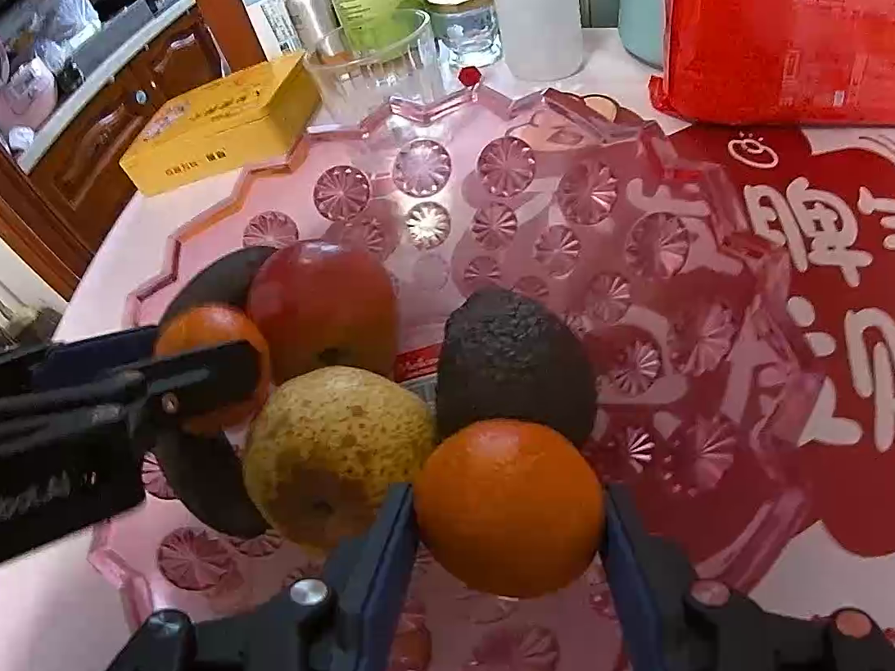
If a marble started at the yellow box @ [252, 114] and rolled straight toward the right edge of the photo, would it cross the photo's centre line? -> yes
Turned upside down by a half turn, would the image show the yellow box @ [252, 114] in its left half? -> no
